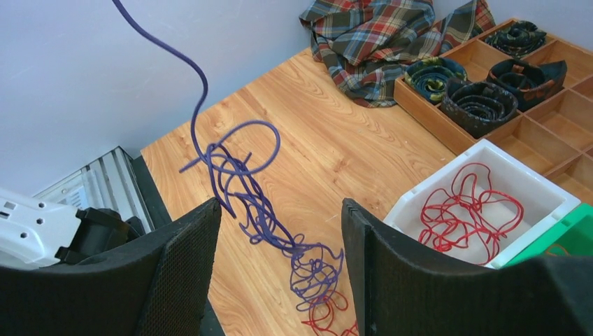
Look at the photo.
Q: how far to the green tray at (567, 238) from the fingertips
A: ~15 inches
